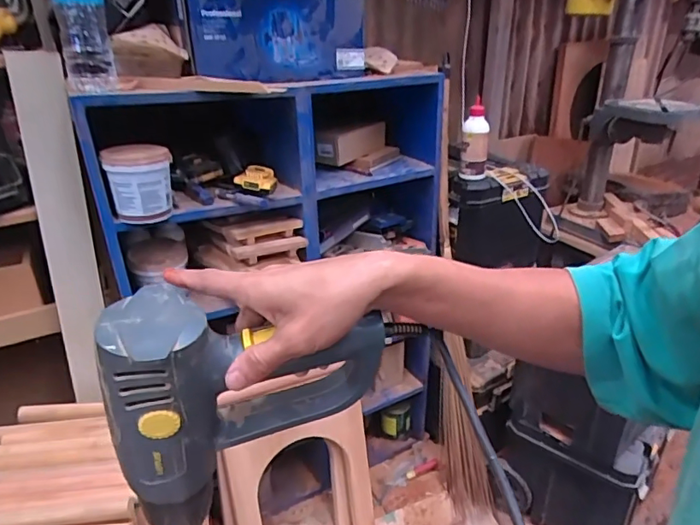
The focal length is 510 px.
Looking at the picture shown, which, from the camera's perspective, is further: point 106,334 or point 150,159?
point 150,159

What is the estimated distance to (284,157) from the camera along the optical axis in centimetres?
120.5

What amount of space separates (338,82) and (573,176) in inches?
43.33

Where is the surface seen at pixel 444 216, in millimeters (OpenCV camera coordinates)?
(259, -123, 1407)

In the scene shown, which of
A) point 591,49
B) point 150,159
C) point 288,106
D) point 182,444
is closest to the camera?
point 182,444

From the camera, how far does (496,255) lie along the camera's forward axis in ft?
4.859

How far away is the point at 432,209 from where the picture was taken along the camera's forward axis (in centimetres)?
145.3

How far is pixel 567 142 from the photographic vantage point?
190.7cm

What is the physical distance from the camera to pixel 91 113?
2.980 ft

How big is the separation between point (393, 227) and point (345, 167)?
0.233 meters

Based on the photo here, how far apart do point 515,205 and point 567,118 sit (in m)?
0.766

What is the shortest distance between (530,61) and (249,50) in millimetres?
1151

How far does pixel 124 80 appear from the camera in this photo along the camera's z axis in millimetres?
971

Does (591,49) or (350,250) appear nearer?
(350,250)

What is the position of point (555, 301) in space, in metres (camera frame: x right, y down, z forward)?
(0.154, 0.029, 0.380)

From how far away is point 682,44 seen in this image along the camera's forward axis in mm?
1353

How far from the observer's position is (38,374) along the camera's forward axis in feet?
5.051

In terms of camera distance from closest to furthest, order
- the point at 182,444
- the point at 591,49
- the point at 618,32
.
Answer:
the point at 182,444 < the point at 618,32 < the point at 591,49

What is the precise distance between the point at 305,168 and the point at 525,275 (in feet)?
3.014

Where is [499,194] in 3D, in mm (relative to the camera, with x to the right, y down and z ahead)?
(394, -177, 1349)

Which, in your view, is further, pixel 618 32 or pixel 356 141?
pixel 618 32

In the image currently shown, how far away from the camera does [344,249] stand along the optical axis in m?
1.436

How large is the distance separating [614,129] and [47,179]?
4.913 feet
